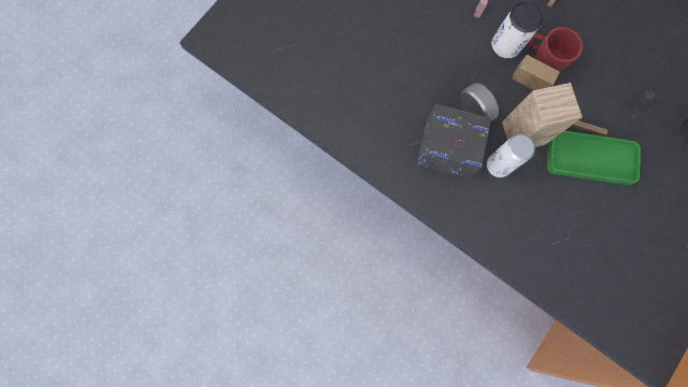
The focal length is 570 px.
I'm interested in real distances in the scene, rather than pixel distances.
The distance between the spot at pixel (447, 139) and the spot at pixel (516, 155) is 132 mm.
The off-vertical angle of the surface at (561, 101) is 90 deg.
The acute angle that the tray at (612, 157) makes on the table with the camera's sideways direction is 8 deg.
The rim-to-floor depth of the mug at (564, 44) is 67 mm.
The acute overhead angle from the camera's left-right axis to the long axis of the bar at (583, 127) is 17 deg.
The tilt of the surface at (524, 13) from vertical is 90 deg.
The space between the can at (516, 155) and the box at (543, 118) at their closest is 15 mm.
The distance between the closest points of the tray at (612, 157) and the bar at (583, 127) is 9 mm.
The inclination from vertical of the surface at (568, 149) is 90 deg.
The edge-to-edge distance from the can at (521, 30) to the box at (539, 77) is 20 mm.
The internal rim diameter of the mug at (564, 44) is 69 mm.
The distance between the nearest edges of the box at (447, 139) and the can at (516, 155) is 29 mm.
